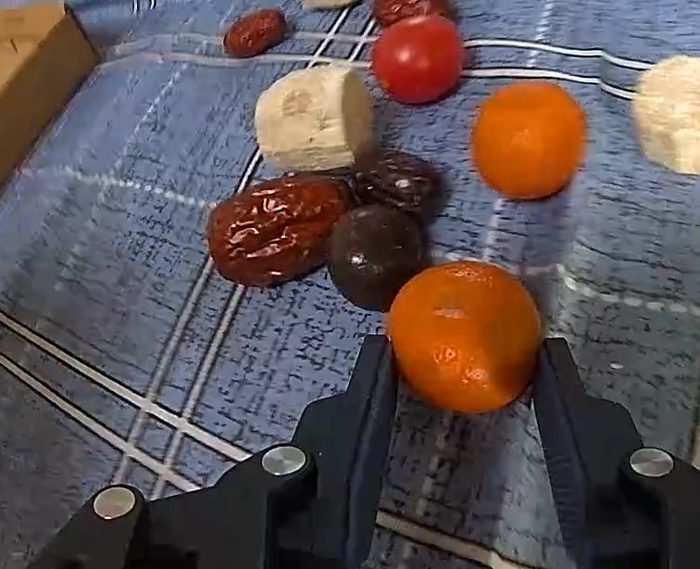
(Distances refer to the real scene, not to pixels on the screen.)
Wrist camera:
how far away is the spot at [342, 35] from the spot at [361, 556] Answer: 0.198 metres
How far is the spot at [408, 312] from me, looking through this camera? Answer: 0.119 metres
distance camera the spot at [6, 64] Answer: 0.338 metres
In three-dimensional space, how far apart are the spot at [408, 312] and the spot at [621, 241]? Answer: 0.062 metres
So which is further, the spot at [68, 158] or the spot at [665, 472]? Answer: The spot at [68, 158]
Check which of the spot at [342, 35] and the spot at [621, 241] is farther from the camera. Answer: The spot at [342, 35]
